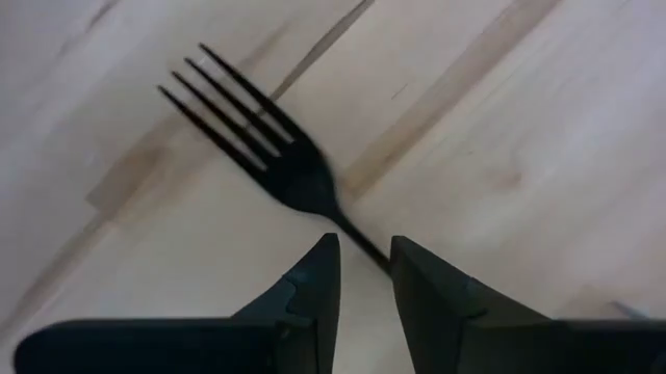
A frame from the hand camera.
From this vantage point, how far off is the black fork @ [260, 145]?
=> Approximately 4.4 inches.
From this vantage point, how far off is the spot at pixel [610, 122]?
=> Approximately 4.6 inches.
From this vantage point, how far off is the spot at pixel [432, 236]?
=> Approximately 4.7 inches.
